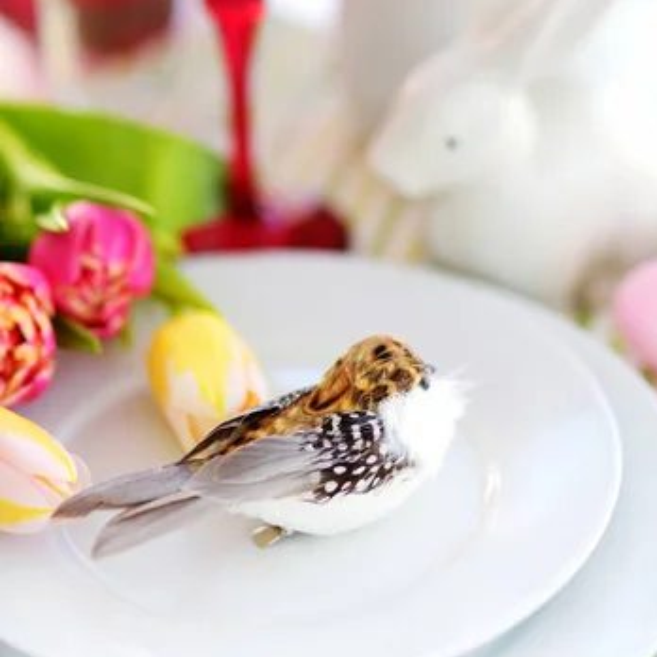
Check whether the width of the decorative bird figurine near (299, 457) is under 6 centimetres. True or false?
True.
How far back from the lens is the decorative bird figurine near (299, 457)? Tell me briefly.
Along the camera's viewing axis, the decorative bird figurine near (299, 457) is 61.3 centimetres out.
